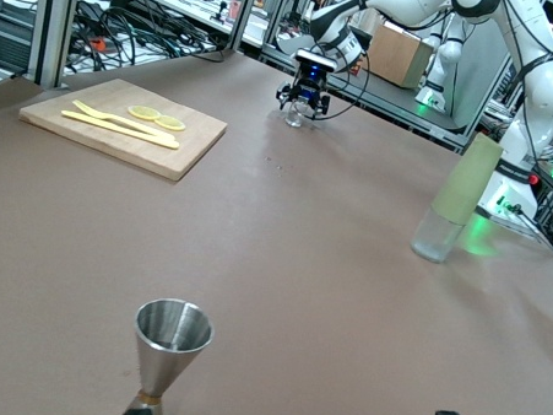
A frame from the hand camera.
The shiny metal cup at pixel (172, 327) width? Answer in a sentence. Side to side, the width of the shiny metal cup at pixel (172, 327) is about 4.9 centimetres.
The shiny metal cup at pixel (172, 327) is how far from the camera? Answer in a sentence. The shiny metal cup at pixel (172, 327) sits 30.7 centimetres from the camera.
